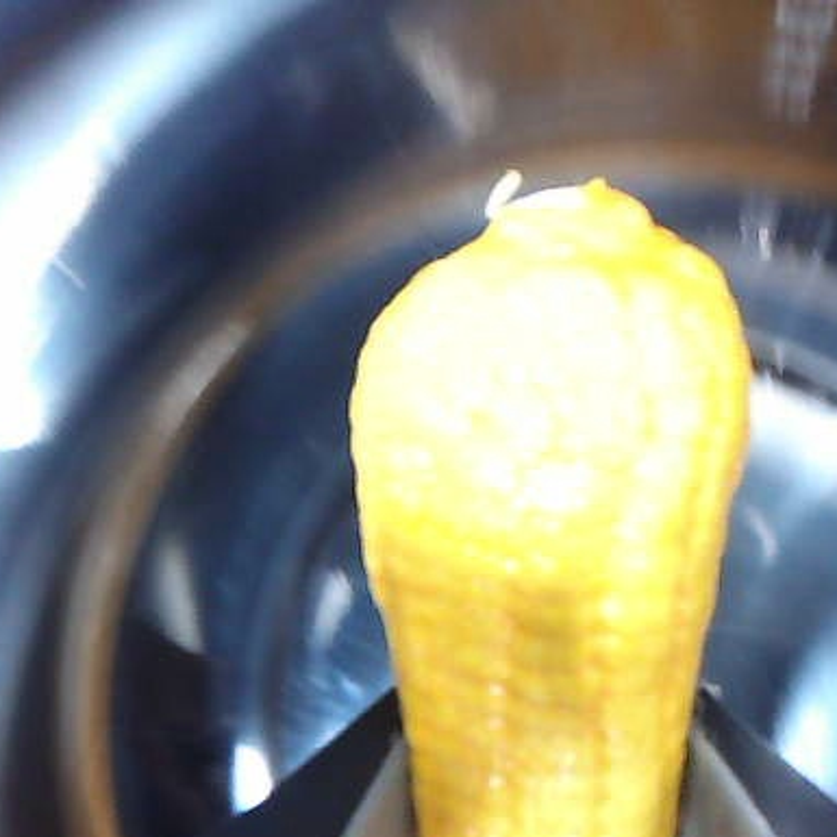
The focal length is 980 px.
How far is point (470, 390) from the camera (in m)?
0.09
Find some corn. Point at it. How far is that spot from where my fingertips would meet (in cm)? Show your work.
Where the fingertips would meet: pixel (557, 707), depth ≈ 13.4 cm
Corn: pixel (548, 407), depth ≈ 8.9 cm
Ahead = object depth − fingertip depth = 8.9 − 13.4 = -4.5 cm
Right of the fingertips ≈ -0.1 cm
Down from the fingertips ≈ -3.6 cm
Distance = √(ahead² + right² + down²) = √((-4.5)² + (-0.1)² + (-3.6)²) = 5.8 cm
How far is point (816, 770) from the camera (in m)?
0.19
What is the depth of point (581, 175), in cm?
17.7
